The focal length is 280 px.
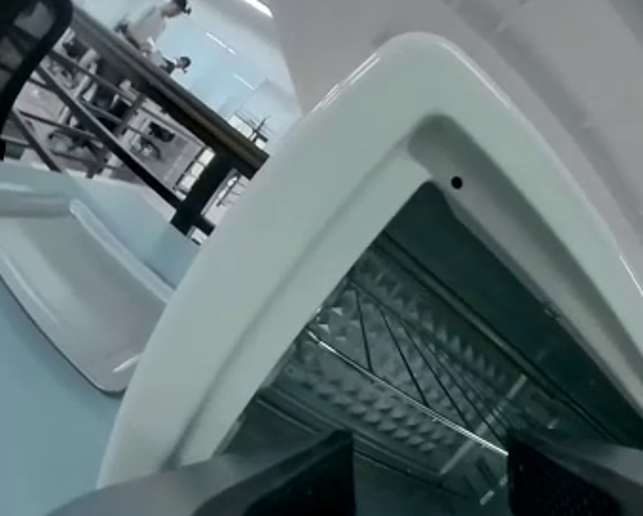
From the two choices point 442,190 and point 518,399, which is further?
point 518,399

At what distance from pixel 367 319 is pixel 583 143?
3.95 metres

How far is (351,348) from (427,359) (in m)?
0.09

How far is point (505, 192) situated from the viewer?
57 mm

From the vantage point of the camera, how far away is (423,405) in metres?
0.32

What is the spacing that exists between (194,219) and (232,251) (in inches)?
31.50

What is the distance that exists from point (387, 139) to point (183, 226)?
82.5 cm

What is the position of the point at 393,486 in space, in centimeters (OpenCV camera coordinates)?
(6.9, 28.7, 29.1)

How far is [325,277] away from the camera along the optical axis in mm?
76

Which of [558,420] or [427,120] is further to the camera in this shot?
[558,420]

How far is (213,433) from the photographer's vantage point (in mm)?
89

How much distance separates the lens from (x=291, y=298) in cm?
6.7

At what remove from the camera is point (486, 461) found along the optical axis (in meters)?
0.28

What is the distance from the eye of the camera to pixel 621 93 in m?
1.61

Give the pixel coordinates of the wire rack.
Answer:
[397, 355]

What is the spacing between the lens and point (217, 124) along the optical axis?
2.490 feet

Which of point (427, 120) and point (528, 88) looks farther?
point (528, 88)

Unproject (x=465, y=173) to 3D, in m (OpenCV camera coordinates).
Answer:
(0.032, -0.021, 0.060)
